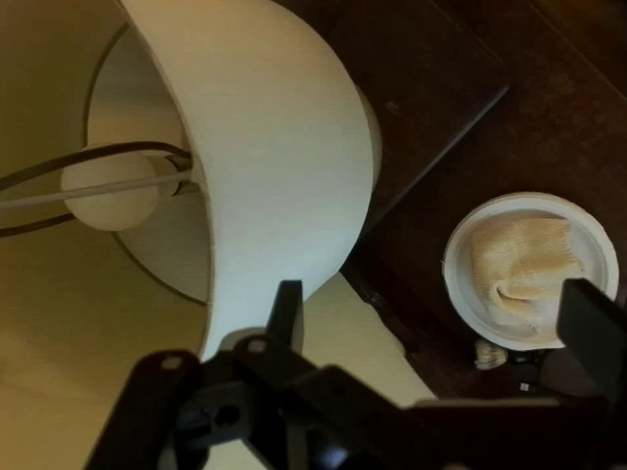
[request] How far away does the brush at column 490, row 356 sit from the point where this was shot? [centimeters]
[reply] 78.2 centimeters
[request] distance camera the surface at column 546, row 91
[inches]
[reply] 26.9 inches
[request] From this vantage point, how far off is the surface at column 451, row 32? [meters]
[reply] 0.608 meters
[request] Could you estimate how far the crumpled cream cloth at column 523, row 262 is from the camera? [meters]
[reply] 0.711 meters
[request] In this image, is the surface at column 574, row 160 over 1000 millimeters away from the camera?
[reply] no
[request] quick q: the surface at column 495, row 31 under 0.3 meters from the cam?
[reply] no
